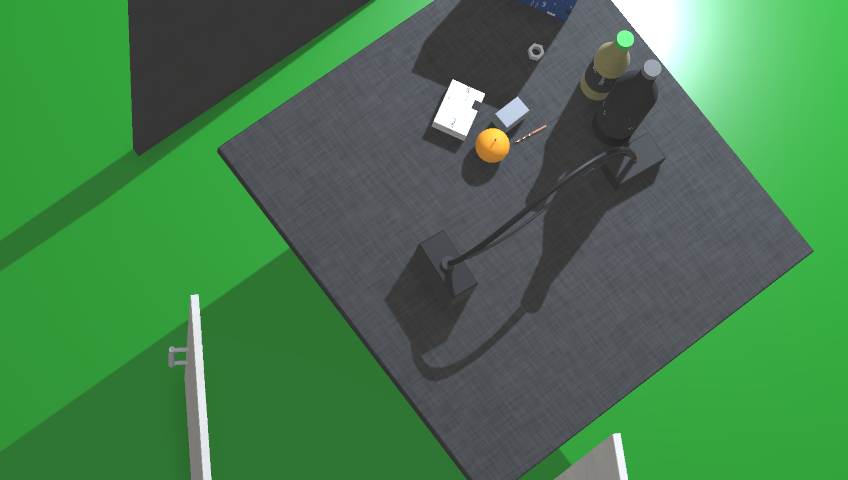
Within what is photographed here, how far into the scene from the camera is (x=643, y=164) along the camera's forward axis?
3524 mm

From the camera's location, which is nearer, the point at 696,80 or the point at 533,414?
the point at 533,414

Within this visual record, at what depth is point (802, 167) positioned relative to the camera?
4277 mm

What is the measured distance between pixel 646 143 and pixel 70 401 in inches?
49.85

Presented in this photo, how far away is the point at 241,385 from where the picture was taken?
13.107ft

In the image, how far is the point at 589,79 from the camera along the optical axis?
3529 millimetres

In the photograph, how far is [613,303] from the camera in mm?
3491

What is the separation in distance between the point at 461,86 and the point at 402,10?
76.1cm

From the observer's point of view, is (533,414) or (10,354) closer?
(533,414)

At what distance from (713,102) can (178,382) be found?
129.3 cm

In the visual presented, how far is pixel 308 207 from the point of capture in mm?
3466

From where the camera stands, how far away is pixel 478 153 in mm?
3501

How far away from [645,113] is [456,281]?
434 millimetres

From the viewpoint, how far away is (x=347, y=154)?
350.1 cm

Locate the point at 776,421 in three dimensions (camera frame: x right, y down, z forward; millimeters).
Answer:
(729, 375, 4119)

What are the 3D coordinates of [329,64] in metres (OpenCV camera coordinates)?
(-0.199, -0.370, 4.200)

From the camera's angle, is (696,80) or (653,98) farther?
(696,80)
